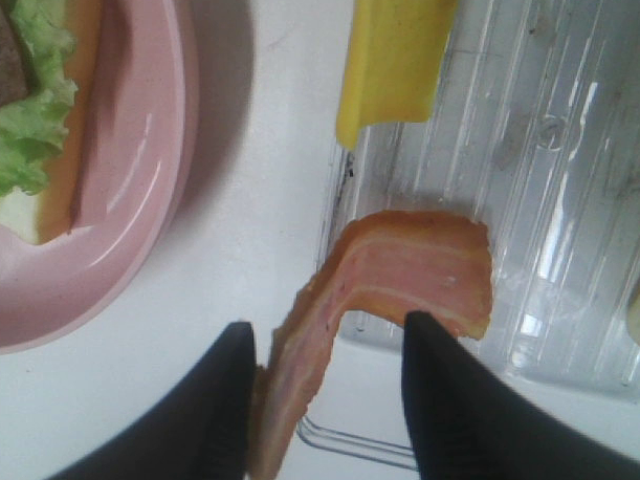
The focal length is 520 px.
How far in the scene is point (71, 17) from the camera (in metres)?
0.159

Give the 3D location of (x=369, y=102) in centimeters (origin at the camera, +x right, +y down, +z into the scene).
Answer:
(1.2, -3.3, 12.6)

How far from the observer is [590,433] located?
0.687 ft

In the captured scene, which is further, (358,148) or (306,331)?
(358,148)

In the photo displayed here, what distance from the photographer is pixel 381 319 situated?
0.676 feet

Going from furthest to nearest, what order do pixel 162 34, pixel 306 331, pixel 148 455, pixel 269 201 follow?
pixel 269 201, pixel 162 34, pixel 306 331, pixel 148 455

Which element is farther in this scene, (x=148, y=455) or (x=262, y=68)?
(x=262, y=68)

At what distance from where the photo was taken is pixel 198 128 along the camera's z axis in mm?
191

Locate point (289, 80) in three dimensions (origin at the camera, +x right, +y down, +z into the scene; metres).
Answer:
(-0.011, -0.056, 0.181)

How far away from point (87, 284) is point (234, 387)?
0.410 feet

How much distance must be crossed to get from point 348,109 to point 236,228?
0.102 metres

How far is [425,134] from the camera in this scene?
0.180 metres

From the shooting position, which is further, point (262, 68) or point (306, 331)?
point (262, 68)

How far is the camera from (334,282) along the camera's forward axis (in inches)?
5.31

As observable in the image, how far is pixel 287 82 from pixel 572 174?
4.02 inches

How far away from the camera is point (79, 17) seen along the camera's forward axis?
160 mm

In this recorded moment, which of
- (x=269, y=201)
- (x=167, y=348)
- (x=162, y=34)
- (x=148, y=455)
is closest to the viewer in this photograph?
(x=148, y=455)

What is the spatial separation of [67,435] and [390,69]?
21.9cm

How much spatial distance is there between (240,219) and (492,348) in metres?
0.108

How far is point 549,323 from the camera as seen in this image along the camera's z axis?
196mm

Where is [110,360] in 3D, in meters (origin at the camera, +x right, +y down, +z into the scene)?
(-0.090, 0.052, 0.230)

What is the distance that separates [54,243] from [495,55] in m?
0.177

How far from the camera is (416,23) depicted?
0.143m
